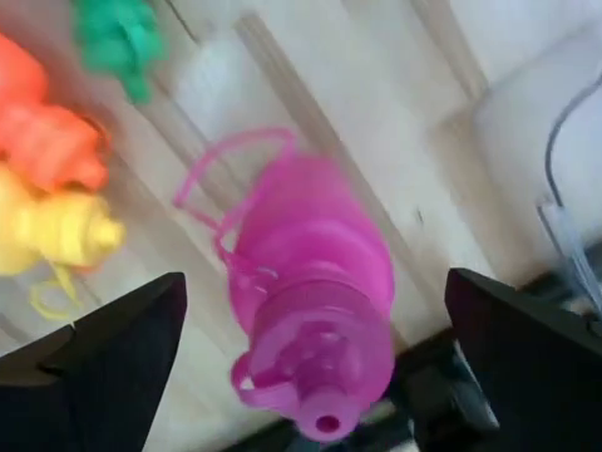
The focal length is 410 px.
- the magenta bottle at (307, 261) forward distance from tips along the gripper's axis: 46 mm
